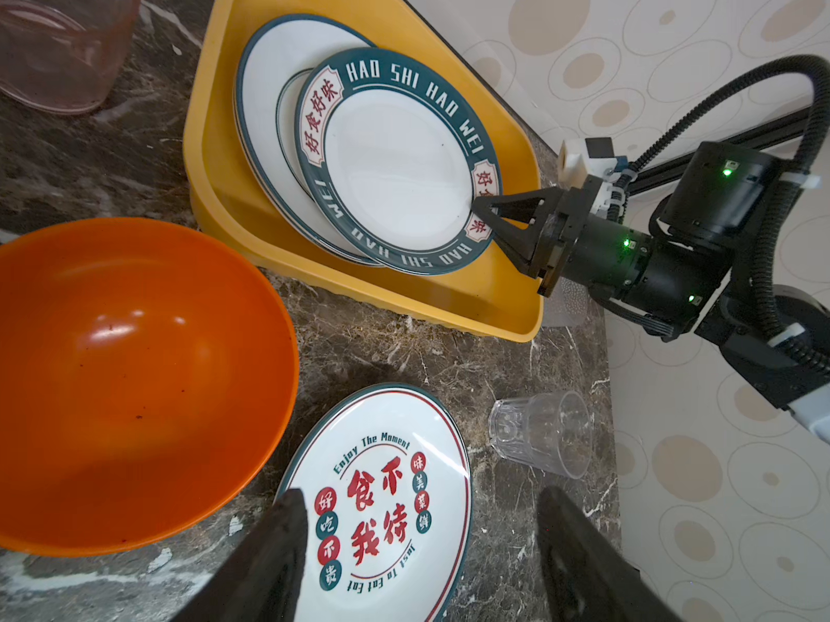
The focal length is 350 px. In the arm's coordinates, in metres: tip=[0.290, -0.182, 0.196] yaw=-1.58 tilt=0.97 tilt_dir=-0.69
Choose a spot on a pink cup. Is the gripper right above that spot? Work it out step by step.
Pink cup: at (45, 48)
Spot straight below the gripper: (219, 447)
Gap right in the picture ~ -0.103 m
Gap up in the picture ~ 0.164 m
Picture right, in the arm's axes = (cos(yaw), sin(yaw)) = (cos(-1.58), sin(-1.58)) = (-0.009, -1.000)
Picture up, in the arm's axes = (-sin(yaw), cos(yaw)) = (1.000, -0.009)
Move = gap right * picture right + gap up * picture up = -0.103 * (-0.009, -1.000) + 0.164 * (1.000, -0.009) = (0.165, 0.102) m
New position = tip + move = (0.290, -0.182) + (0.165, 0.102) = (0.455, -0.080) m
Length of the move = sqrt(0.165**2 + 0.102**2) = 0.194 m
Lined up (within 0.02 m)? 0.194 >= 0.02, so no
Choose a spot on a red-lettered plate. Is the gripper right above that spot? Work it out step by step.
Red-lettered plate: at (390, 447)
Spot straight below the gripper: (219, 447)
Gap right in the picture ~ 0.135 m
Gap up in the picture ~ -0.011 m
Picture right, in the arm's axes = (cos(yaw), sin(yaw)) = (cos(-1.58), sin(-1.58)) = (-0.009, -1.000)
Picture up, in the arm's axes = (-sin(yaw), cos(yaw)) = (1.000, -0.009)
Move = gap right * picture right + gap up * picture up = 0.135 * (-0.009, -1.000) + (-0.011) * (1.000, -0.009) = (-0.012, -0.135) m
New position = tip + move = (0.290, -0.182) + (-0.012, -0.135) = (0.278, -0.317) m
Length of the move = sqrt((-0.012)**2 + (-0.135)**2) = 0.136 m
Lined up (within 0.02 m)? 0.136 >= 0.02, so no
